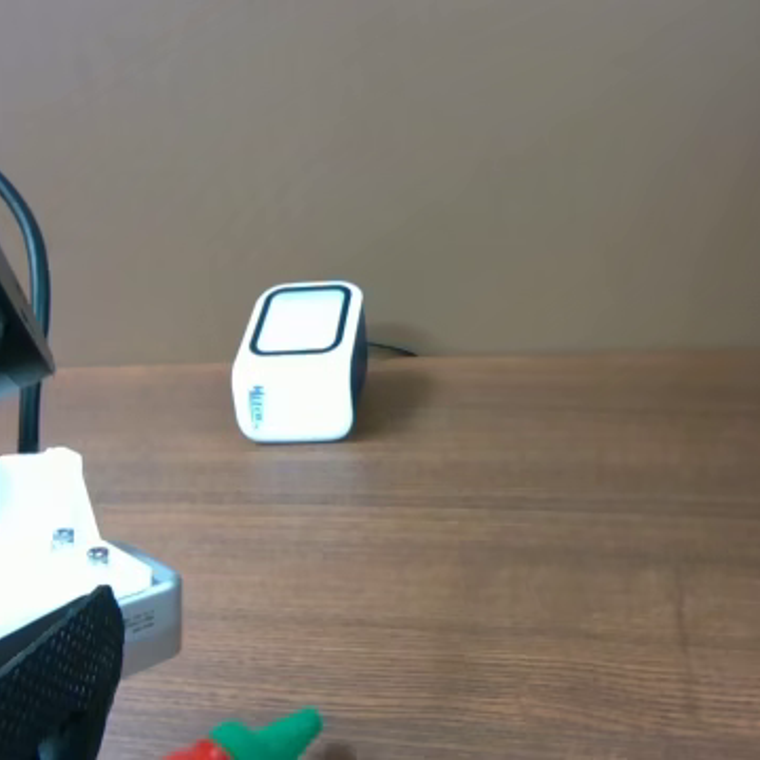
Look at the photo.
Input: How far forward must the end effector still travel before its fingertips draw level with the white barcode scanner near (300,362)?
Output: It's 38.6 centimeters.
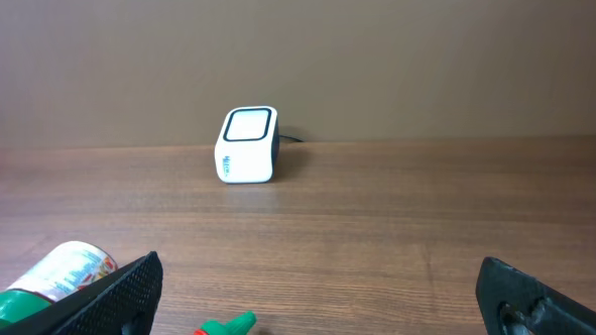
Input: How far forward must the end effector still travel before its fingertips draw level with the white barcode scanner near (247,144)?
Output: It's 38.6 centimeters.
